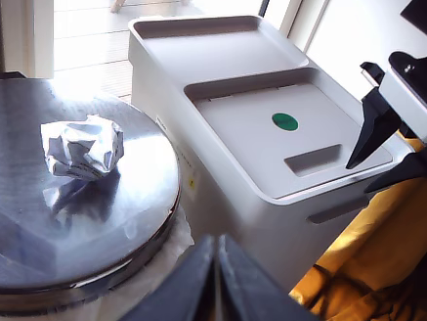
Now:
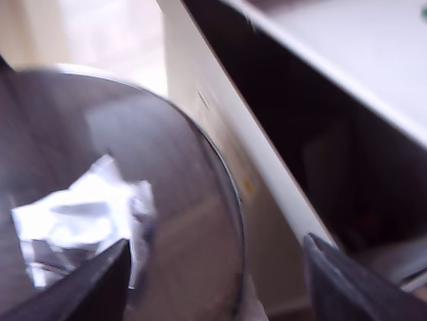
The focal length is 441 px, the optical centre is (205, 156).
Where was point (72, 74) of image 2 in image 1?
[72, 90]
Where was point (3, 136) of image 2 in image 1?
[24, 112]
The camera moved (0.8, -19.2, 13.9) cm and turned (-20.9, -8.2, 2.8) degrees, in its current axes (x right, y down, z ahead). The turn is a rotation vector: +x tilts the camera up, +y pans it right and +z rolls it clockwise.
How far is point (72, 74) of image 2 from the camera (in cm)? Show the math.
Same point in image 1: (72, 90)
Lens distortion: small
Corrected for the turn = (72, 90) rotated by (20.9, 8.2, -2.8) degrees = (119, -81)
Parallax in y = -81 - 74 = -155 px
Pixels from centre = -81 - 156 = -237 px
Depth = (focal length * move down - pixels from centre * move ahead) / parallax = (441 * (-19.2) - (-237) * 13.9) / (-155) = (-8467.2 - (-3294.3)) / (-155) = -5172.9 / (-155) = 33.4 cm
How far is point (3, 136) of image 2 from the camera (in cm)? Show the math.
Same point in image 1: (24, 112)
Lens distortion: small
Corrected for the turn = (24, 112) rotated by (20.9, 8.2, -2.8) degrees = (74, -50)
Parallax in y = -50 - 136 = -186 px
Pixels from centre = -50 - 156 = -206 px
Depth = (focal length * move down - pixels from centre * move ahead) / parallax = (441 * (-19.2) - (-206) * 13.9) / (-186) = (-8467.2 - (-2863.4)) / (-186) = -5603.8 / (-186) = 30.1 cm
